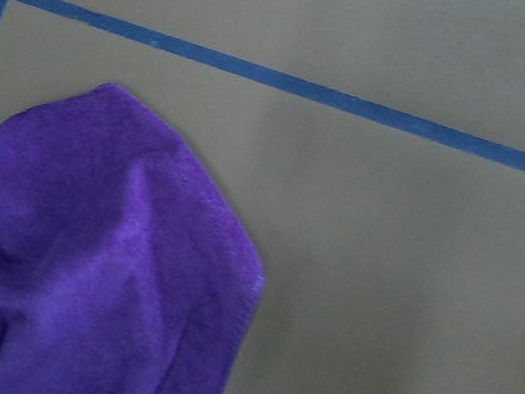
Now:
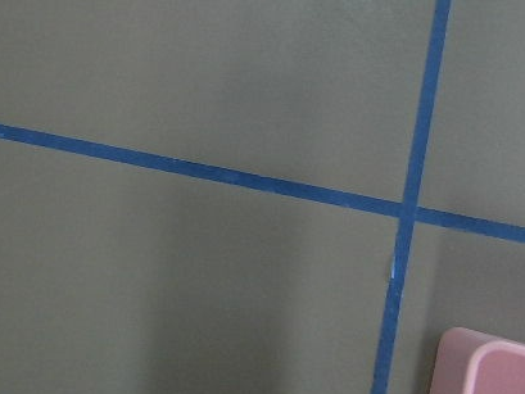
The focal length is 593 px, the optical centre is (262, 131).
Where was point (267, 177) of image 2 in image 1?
[467, 134]
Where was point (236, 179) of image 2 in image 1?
[427, 130]
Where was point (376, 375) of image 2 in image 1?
out of view
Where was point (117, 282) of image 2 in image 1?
[266, 232]
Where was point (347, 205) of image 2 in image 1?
out of view
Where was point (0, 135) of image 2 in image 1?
[152, 43]
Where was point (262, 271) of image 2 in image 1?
[447, 247]
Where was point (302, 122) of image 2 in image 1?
[521, 72]
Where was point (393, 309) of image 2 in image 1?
out of view
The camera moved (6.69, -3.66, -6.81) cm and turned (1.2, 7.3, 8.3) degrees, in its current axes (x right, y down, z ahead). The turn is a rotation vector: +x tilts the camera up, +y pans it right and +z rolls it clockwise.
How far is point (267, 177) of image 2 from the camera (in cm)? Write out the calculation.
In image 1: (467, 134)
Lens distortion: small
With the camera's turn undone = (467, 134) rotated by (-1.2, -7.3, -8.3) degrees = (385, 123)
Shift in x = 385 - 267 = 118 px
Pixels from centre = 385 - 262 = 123 px
Depth = (focal length * move right - pixels from centre * move ahead) / shift = (593 * 6.69 - 123 * (-6.81)) / 118 = (3967.17 - (-837.63)) / 118 = 4804.8 / 118 = 40.7 cm
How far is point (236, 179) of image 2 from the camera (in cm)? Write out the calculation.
In image 1: (427, 130)
Lens distortion: small
With the camera's turn undone = (427, 130) rotated by (-1.2, -7.3, -8.3) degrees = (347, 124)
Shift in x = 347 - 236 = 111 px
Pixels from centre = 347 - 262 = 85 px
Depth = (focal length * move right - pixels from centre * move ahead) / shift = (593 * 6.69 - 85 * (-6.81)) / 111 = (3967.17 - (-578.85)) / 111 = 4546.02 / 111 = 41.0 cm
